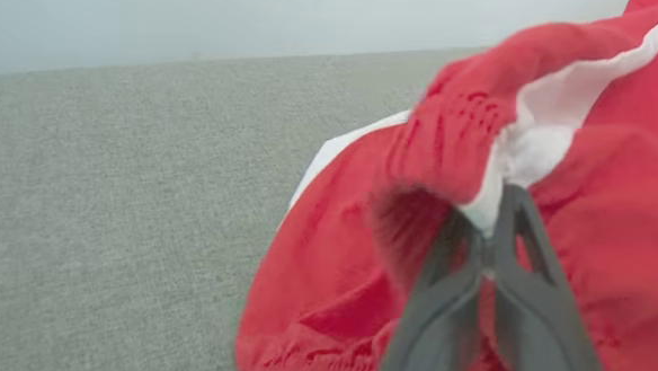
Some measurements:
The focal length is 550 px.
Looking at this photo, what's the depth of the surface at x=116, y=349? 218 mm.
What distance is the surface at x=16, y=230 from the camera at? 261 mm.
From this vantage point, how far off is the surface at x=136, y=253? 253 mm.
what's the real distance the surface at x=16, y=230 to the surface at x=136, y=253 49 mm.
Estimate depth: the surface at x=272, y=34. 590 mm.
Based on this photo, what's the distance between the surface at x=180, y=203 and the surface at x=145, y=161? 38 mm.
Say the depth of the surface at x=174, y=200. 282 mm.
